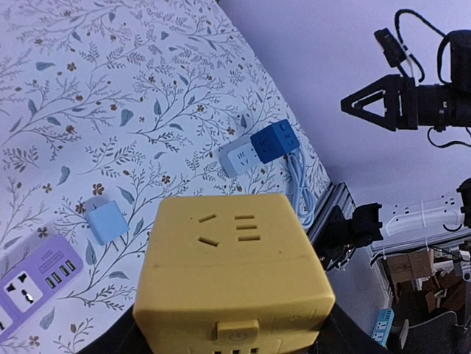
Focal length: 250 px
(1) If the gripper always grabs whichever remaining object is closest to the camera, would it grab the blue cube plug at (x=275, y=140) earlier than the yellow plug at (x=234, y=283)?
Solution: No.
(2) Suppose one were moved onto the camera's line of sight to the other, both keeping their distances. Which of the yellow plug at (x=234, y=283) or the blue cube plug at (x=275, y=140) would do the blocking?
Solution: The yellow plug.
